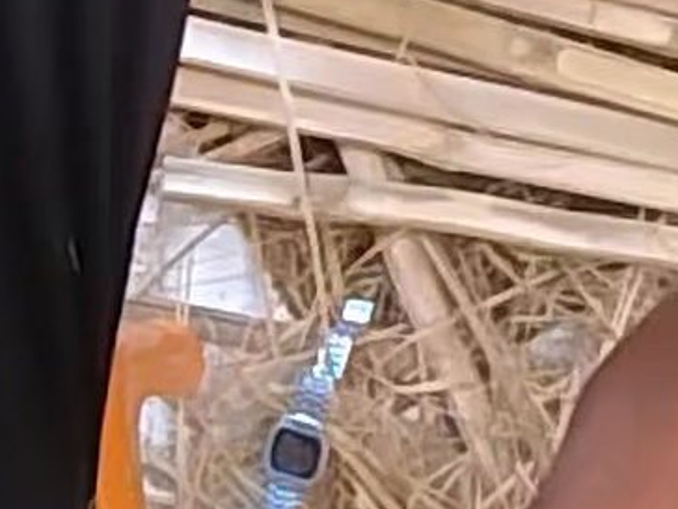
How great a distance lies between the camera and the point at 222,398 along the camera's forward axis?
30.90 inches

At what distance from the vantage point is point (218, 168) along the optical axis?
0.80m

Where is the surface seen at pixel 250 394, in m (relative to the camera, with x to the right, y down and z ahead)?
(-0.048, 0.077, 0.775)

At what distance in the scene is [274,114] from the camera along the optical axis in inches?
31.48

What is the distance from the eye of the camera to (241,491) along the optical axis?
2.504 feet

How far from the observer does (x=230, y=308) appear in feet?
2.62

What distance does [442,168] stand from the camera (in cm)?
78.8

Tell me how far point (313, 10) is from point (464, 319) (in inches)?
7.62

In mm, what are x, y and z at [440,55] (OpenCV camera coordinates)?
(57, -112, 789)

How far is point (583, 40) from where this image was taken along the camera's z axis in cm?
80.4

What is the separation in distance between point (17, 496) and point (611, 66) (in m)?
0.49

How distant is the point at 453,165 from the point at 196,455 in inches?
8.44

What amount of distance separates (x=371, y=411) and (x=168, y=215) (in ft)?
0.53

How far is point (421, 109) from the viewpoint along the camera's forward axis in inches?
31.14

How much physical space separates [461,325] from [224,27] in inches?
8.45

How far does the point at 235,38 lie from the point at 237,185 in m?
0.08

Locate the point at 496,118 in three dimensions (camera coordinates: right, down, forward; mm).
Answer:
(88, -76, 786)

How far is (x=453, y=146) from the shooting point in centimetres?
78.8
